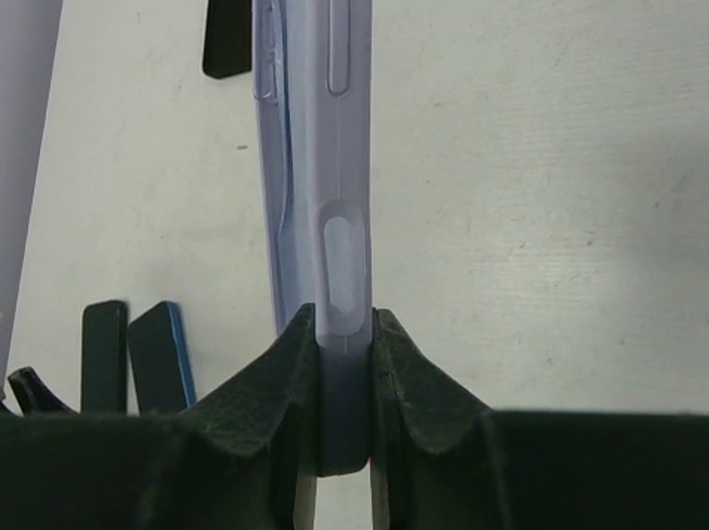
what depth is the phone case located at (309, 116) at Approximately 10.3 cm.
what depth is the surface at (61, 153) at Approximately 69.4 cm.
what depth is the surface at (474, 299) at Approximately 33.7 cm.
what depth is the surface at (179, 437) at Approximately 3.7 cm.
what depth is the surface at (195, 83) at Approximately 53.8 cm.
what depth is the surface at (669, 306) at Approximately 27.3 cm.
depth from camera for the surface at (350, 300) It's roughly 11.3 cm from the lens.
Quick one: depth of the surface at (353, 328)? 11.4 cm, roughly.
